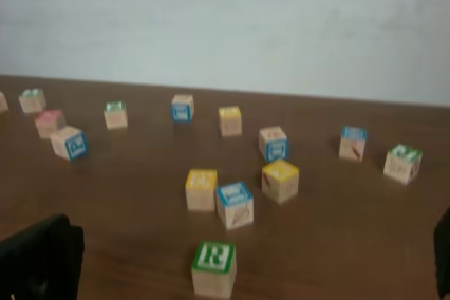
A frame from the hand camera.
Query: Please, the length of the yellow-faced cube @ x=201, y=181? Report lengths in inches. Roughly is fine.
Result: 2in
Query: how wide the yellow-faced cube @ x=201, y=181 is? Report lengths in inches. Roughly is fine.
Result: 1in
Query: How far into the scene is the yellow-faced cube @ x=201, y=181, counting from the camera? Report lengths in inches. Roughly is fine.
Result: 14in
